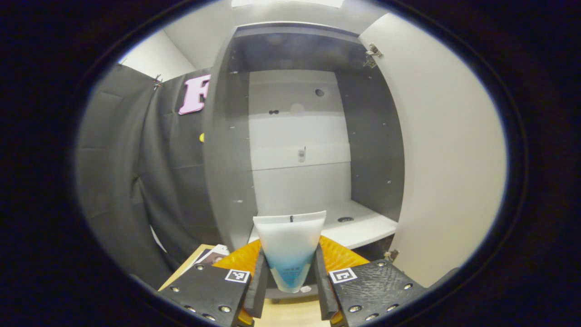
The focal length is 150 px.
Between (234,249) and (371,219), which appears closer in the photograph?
(234,249)

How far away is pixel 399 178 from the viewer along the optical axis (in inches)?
9.78

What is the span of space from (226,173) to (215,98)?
5.27 inches

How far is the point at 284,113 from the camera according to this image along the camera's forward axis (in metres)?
0.462

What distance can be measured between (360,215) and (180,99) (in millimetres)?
1080

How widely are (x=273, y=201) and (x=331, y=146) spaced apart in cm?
28.3

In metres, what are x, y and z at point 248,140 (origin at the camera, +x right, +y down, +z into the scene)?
(-0.126, -0.091, 0.429)

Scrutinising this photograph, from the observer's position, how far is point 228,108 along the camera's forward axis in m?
0.240

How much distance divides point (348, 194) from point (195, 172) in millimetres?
685

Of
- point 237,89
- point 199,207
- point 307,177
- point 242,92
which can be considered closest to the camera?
point 237,89

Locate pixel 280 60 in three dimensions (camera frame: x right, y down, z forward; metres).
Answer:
(-0.029, -0.412, 0.371)

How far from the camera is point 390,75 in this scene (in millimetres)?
189

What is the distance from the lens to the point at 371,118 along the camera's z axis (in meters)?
0.324

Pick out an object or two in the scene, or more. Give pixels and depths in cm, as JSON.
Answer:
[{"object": "open grey cabinet", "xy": [227, 181], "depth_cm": 22.3}, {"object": "white-and-blue squeeze tube", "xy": [289, 250], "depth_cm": 8.8}]

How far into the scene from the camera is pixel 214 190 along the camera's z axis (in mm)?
171

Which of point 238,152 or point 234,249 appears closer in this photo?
point 234,249

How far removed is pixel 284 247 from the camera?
8.7 cm

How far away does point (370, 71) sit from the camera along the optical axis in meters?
0.255
